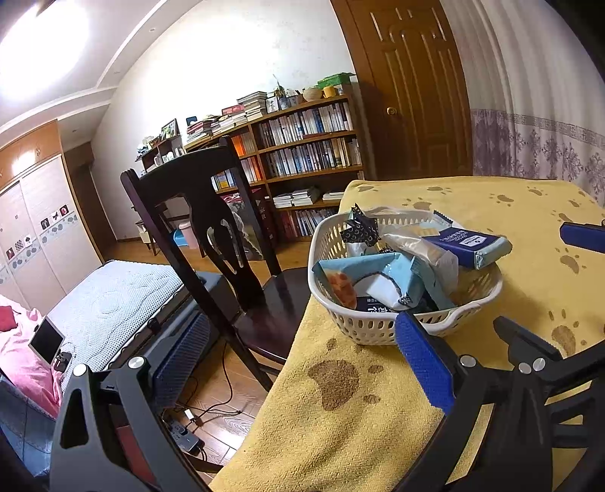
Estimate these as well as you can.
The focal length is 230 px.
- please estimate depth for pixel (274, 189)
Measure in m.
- roughly 1.953 metres
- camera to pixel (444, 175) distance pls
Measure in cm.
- roughly 148.9 centimetres
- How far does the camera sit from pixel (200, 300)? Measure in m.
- roughly 0.578 metres
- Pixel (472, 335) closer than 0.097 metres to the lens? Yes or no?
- no
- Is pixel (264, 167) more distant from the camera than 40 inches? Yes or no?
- yes
